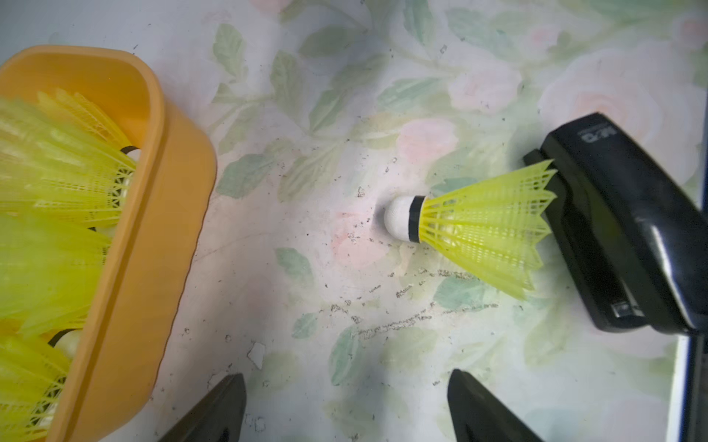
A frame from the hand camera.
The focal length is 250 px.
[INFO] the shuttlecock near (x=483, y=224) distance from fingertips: 3.6 inches.
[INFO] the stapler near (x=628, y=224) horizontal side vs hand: Right.
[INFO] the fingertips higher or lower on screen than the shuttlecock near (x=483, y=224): Lower.
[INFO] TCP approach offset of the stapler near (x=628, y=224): 1.4 inches.
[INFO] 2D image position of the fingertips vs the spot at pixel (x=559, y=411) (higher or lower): Higher.
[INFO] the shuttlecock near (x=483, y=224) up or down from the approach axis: Up.
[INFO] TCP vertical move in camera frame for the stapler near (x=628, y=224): Up.
